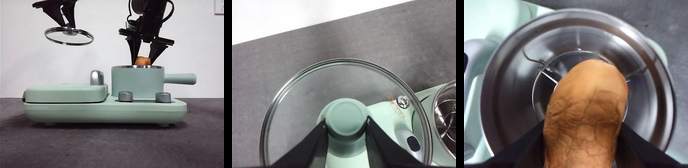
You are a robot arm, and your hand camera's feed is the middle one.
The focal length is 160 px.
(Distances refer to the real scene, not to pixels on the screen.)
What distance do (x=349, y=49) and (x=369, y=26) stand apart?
110 millimetres

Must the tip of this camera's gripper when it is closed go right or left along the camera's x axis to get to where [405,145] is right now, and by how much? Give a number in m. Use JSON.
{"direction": "right", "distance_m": 0.097}

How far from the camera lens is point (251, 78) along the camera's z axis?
43.6cm

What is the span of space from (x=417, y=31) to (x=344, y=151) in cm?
49.6

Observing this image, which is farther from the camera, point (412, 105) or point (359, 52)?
point (359, 52)

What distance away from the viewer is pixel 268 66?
452 mm

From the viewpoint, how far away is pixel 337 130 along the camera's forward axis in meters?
0.106

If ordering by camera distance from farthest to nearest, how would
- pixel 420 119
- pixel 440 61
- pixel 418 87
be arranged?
pixel 440 61
pixel 418 87
pixel 420 119

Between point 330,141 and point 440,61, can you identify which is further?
point 440,61

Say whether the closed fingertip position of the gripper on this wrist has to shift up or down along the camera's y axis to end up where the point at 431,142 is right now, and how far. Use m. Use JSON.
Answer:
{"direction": "down", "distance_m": 0.025}

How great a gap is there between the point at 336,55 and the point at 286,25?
0.173 meters

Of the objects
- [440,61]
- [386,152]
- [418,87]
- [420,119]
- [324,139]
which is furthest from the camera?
[440,61]

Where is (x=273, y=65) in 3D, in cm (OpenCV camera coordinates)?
(-20.7, -5.5, 45.4)

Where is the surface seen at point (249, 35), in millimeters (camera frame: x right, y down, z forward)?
(-280, -140, 460)

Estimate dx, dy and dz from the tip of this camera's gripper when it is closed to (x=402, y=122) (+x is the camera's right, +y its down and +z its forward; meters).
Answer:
(0.098, 0.039, 0.163)

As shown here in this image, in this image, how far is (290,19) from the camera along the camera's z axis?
46.0cm

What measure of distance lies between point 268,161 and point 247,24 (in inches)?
16.00

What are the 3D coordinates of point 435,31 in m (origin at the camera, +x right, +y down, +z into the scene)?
(0.279, -0.166, 0.504)

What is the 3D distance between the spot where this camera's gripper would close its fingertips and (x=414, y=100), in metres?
0.082

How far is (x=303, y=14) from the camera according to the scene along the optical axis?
45.5 cm

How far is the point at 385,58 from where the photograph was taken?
465 millimetres

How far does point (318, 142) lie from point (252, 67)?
444 millimetres

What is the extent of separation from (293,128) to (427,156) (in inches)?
10.52

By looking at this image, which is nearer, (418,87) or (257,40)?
(418,87)

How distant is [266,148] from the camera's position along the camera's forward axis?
0.480 ft

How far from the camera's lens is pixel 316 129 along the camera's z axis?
10.0 centimetres

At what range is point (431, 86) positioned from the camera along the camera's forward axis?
43.4cm
